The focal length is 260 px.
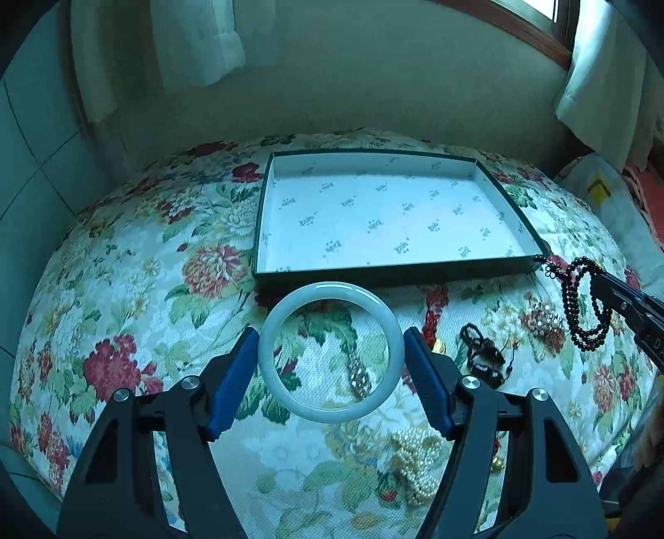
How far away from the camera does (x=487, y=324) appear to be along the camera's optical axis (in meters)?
0.21

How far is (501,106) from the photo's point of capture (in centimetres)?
46.5

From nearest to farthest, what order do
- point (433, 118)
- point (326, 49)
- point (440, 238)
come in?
point (440, 238)
point (326, 49)
point (433, 118)

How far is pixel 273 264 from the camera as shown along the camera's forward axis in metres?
0.25

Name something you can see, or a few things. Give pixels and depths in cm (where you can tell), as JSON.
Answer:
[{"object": "pale bangle", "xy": [331, 353]}, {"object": "floral cloth", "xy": [125, 290], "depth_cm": 22.0}, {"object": "box", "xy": [386, 274], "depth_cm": 21.5}]

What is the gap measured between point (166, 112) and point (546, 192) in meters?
0.88

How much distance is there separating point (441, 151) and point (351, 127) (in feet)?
0.69

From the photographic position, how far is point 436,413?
0.234 feet

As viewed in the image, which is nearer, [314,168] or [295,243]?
[295,243]

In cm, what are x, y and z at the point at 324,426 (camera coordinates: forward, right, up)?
(16.0, -0.5, -11.4)

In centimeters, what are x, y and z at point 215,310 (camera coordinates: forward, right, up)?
(21.5, -10.6, -3.8)

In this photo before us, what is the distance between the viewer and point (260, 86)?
430 millimetres

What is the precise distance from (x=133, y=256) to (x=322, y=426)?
289mm

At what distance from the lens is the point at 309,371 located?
186mm

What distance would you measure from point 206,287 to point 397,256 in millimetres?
195

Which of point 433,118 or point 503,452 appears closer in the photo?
point 503,452

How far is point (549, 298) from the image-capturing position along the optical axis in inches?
9.00

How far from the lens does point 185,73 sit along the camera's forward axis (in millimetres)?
240
